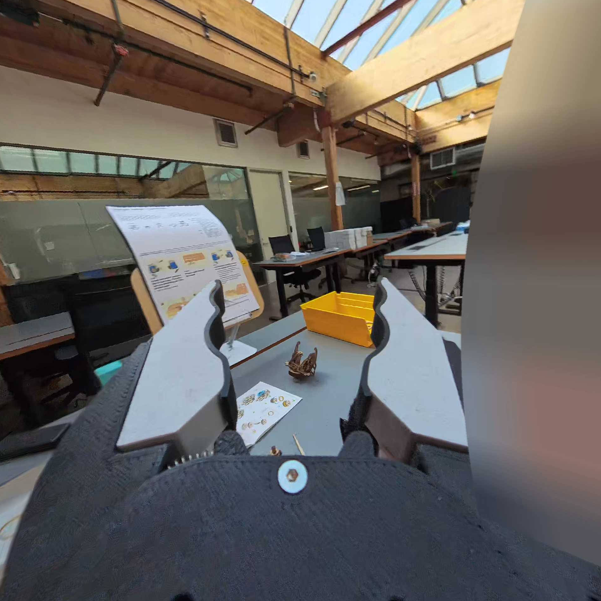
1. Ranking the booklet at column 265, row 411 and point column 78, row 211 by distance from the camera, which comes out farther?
Point column 78, row 211
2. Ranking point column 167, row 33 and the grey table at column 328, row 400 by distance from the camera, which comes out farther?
Point column 167, row 33
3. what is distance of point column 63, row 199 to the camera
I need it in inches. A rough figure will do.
~127 inches
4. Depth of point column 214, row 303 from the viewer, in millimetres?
~109 millimetres
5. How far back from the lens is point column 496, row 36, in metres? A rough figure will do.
~2.99 metres
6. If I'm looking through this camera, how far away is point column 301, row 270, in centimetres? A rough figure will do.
~293 centimetres
